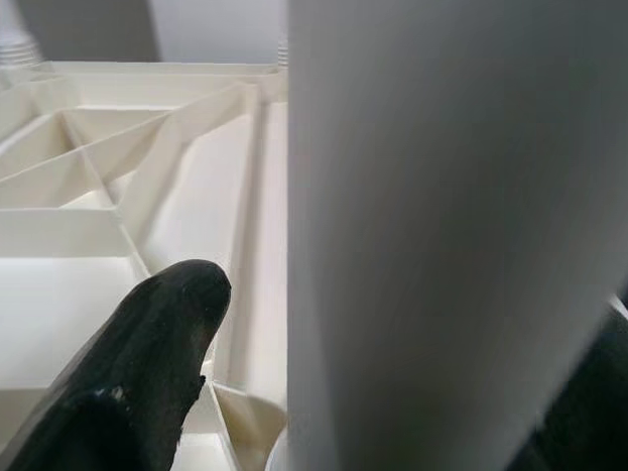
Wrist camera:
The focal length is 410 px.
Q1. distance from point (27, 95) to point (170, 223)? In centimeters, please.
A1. approx. 29.3 cm

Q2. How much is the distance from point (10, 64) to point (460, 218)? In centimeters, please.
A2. approx. 59.3 cm

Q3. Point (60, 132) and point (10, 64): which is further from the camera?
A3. point (10, 64)

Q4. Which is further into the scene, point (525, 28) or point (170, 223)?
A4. point (170, 223)

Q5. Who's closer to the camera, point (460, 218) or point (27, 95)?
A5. point (460, 218)

